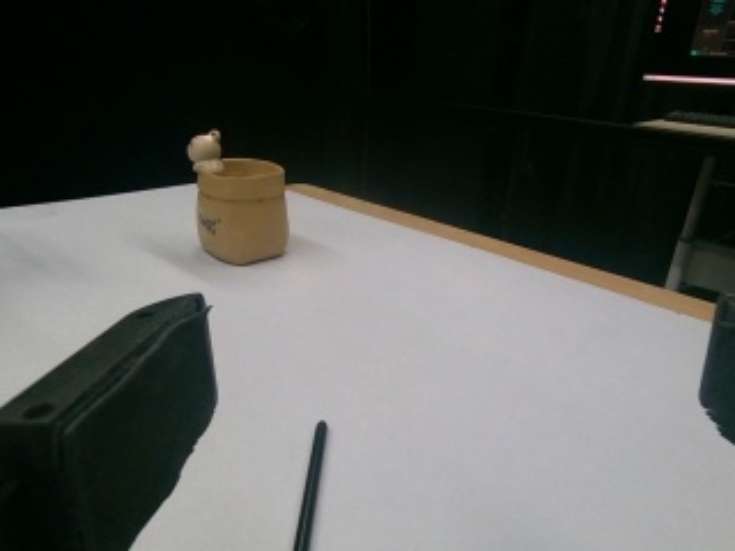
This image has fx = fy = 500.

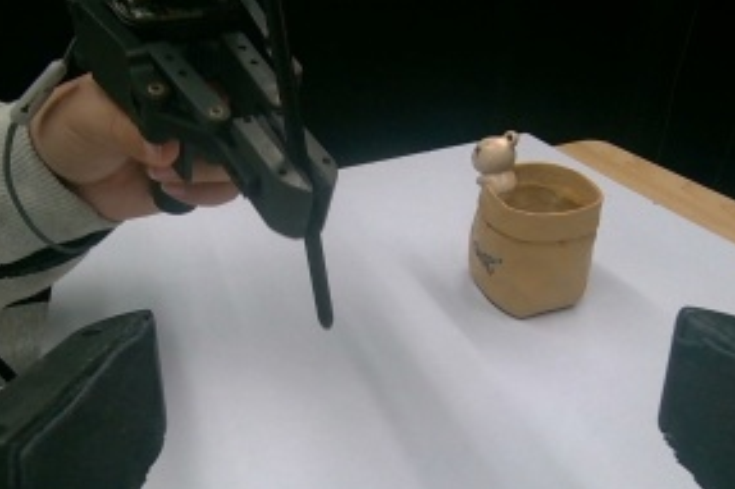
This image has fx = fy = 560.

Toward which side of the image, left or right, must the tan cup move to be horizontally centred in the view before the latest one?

Right

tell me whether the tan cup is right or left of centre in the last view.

Right

